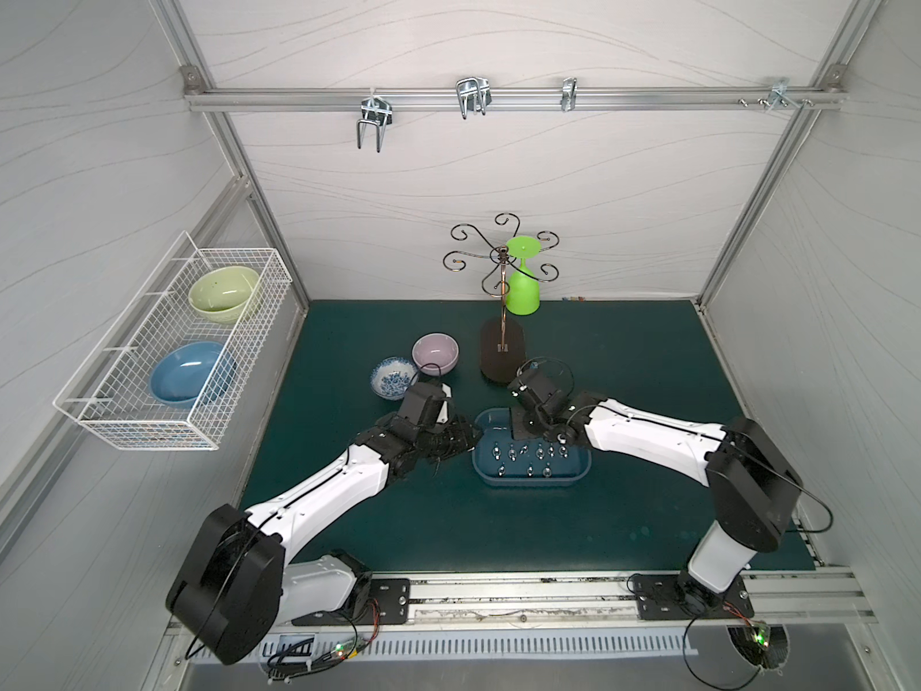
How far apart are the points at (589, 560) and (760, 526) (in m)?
0.44
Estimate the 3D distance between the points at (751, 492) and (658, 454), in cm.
10.8
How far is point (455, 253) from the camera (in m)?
0.86
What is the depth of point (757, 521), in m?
0.45
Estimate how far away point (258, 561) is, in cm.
40.8
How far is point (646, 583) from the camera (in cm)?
76.7
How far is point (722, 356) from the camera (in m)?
1.17
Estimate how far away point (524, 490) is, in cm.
89.3
